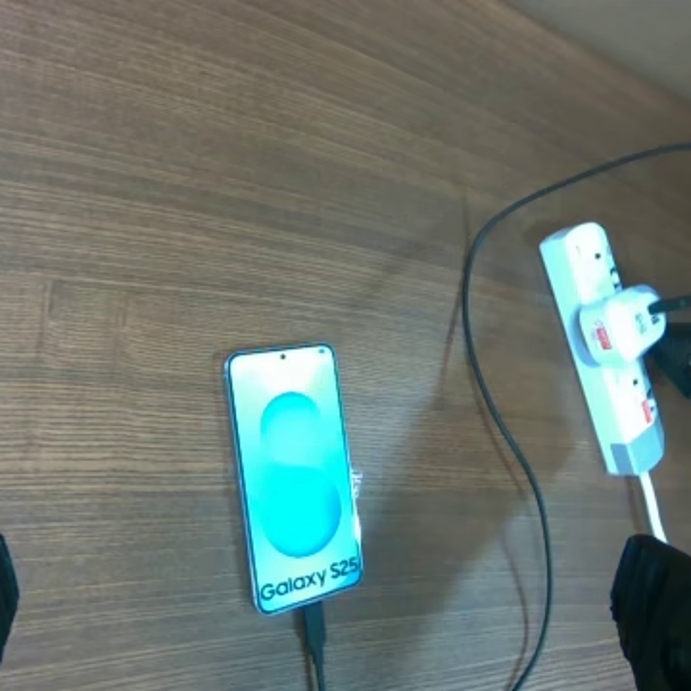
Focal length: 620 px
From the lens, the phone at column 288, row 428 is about 36.1 cm away.
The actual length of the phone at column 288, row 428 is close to 14.7 cm.
